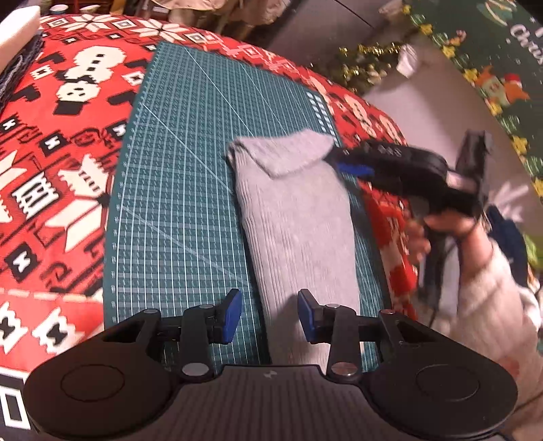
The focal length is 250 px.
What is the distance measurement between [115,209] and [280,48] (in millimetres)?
1689

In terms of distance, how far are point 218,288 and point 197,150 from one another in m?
0.13

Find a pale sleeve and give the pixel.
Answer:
(489, 299)

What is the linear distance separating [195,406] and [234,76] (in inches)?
14.66

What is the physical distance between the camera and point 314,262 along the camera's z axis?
19.7 centimetres

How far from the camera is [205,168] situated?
22.0 cm

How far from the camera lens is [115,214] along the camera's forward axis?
6.39 inches

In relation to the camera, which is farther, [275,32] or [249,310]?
[275,32]

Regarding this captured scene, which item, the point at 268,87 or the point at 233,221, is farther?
the point at 268,87

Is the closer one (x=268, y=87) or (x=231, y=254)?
(x=231, y=254)

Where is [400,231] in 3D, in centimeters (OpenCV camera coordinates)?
(20.8, -1.0, 36.9)

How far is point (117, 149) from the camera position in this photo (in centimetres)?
18.0

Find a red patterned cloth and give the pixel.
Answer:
[51, 163]

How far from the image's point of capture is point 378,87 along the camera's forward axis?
1.29 metres

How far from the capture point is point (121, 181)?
0.17 m

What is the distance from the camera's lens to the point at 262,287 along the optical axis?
0.602 feet

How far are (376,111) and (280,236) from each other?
559 mm

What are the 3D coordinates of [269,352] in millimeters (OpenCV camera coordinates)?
(-1, 85, 172)

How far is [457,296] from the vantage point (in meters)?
0.22
